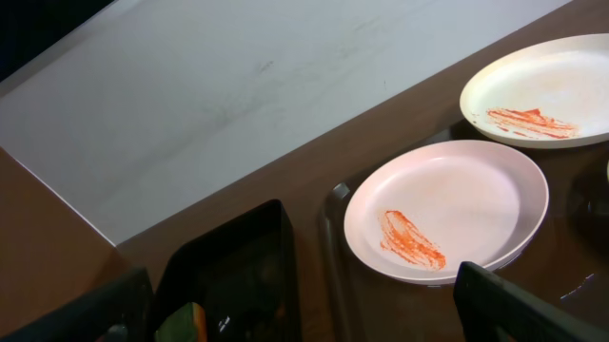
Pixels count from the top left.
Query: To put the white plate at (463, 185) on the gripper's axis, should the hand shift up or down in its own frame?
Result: down
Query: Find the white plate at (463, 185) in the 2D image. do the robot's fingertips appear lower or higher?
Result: lower
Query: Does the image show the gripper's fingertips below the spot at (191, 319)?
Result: no
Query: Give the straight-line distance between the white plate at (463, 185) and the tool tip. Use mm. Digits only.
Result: 286
